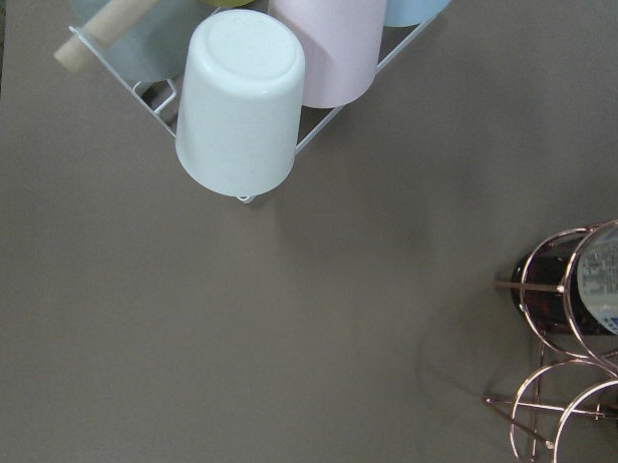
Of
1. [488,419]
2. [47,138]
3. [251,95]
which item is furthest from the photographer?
[47,138]

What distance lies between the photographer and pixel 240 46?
0.747 ft

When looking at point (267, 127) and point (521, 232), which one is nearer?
point (267, 127)

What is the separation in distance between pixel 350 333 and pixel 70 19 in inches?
14.34

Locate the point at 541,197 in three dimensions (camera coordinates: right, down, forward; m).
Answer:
(0.193, -0.028, 0.388)

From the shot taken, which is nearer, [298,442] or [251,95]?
[251,95]

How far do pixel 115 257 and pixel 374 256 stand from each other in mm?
219

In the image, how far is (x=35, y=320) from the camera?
39.4cm

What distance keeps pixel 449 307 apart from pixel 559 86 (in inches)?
8.21

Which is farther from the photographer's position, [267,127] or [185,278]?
[185,278]

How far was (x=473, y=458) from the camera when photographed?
0.374 metres

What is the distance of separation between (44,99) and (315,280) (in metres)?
0.281

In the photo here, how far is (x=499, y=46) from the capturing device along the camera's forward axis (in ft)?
1.309

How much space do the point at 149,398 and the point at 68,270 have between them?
0.129 m

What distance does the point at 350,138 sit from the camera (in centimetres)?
39.8

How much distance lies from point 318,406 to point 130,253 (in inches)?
7.99

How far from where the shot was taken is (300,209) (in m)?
0.395

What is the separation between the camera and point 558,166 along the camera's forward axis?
390 mm

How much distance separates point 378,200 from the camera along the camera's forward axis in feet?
1.289

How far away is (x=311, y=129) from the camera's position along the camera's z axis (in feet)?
1.310

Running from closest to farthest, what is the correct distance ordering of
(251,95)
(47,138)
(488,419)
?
(251,95), (488,419), (47,138)

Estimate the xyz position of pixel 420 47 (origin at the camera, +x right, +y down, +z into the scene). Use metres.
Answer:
(0.096, -0.158, 0.401)

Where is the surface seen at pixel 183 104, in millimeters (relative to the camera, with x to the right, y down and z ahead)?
(-68, -68, 252)
